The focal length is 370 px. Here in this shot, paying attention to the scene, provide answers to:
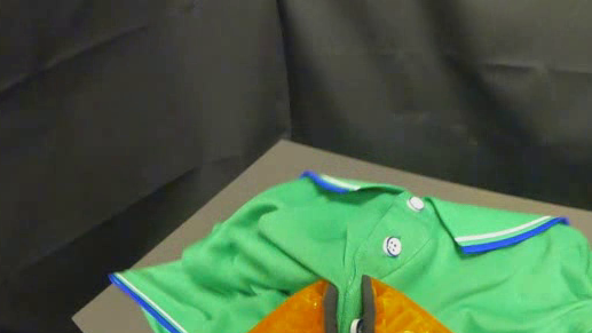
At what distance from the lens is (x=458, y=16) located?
0.66m

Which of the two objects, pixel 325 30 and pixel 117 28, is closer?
pixel 117 28

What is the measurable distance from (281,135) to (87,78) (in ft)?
1.63

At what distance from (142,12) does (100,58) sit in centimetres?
12.7

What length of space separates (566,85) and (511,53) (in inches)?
5.77

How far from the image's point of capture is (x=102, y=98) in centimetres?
62.9

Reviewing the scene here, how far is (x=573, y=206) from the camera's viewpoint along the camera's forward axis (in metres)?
0.76

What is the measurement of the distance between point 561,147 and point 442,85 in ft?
1.08

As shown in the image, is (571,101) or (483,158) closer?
(571,101)

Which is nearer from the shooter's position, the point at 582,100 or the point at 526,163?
the point at 582,100

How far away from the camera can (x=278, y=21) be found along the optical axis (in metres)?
0.80

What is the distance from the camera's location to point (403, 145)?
909mm

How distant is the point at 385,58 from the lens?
79.0 centimetres

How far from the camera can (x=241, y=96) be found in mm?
819

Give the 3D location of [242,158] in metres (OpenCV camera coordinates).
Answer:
(-0.128, -0.020, 0.883)

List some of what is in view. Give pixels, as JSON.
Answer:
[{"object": "green polo shirt", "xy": [417, 279]}]

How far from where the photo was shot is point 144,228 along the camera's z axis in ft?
2.56

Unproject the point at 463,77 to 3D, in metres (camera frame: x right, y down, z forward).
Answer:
(0.362, -0.222, 0.739)
